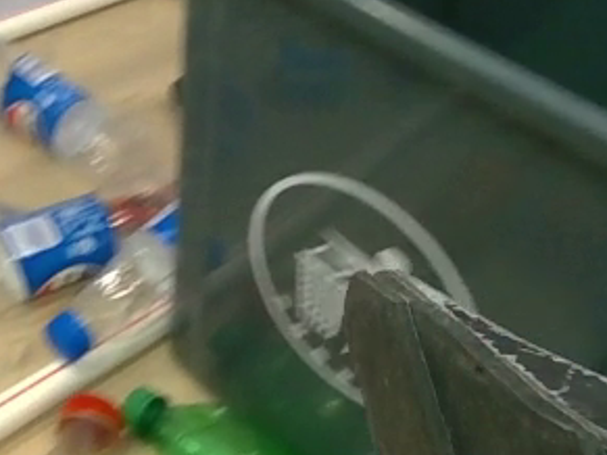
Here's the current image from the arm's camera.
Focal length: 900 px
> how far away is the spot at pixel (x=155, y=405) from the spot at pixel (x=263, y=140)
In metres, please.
0.216
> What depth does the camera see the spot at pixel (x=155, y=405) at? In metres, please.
0.571
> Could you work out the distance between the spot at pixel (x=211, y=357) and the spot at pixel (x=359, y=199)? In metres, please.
0.217
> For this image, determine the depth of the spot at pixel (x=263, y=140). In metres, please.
0.439
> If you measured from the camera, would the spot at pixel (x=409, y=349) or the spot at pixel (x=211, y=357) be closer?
spot at pixel (x=409, y=349)
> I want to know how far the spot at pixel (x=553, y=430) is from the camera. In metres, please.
0.091
